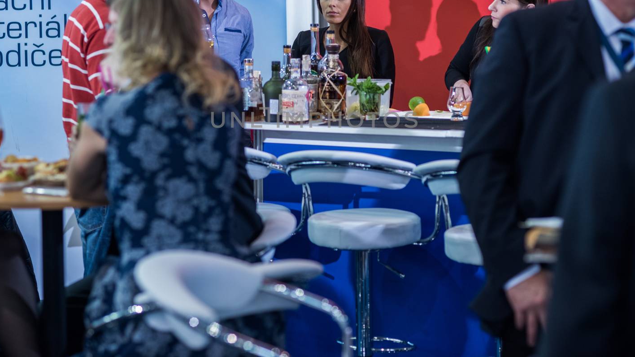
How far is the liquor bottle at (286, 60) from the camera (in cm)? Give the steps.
Edge pixels: (287, 44), (284, 80)
Actual size ≈ 15.0 cm
Size in pixels = √((287 - 284)² + (80 - 44)²) = 36 px
Focal length ≈ 1570 px
Depth = focal length × actual size / size in pixels = 1570 × 15.0 / 36 = 654.2 cm
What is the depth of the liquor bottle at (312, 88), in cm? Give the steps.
Edge pixels: (306, 54), (317, 116)
Actual size ≈ 26.0 cm
Size in pixels = √((317 - 306)² + (116 - 54)²) = 63 px
Depth = focal length × actual size / size in pixels = 1570 × 26.0 / 63 = 647.9 cm
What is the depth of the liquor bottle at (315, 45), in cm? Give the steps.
Edge pixels: (313, 23), (317, 72)
Actual size ≈ 22.0 cm
Size in pixels = √((317 - 313)² + (72 - 23)²) = 49 px
Depth = focal length × actual size / size in pixels = 1570 × 22.0 / 49 = 704.9 cm
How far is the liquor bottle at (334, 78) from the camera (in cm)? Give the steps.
Edge pixels: (333, 43), (330, 122)
Actual size ≈ 32.7 cm
Size in pixels = √((333 - 330)² + (122 - 43)²) = 79 px
Depth = focal length × actual size / size in pixels = 1570 × 32.7 / 79 = 649.9 cm
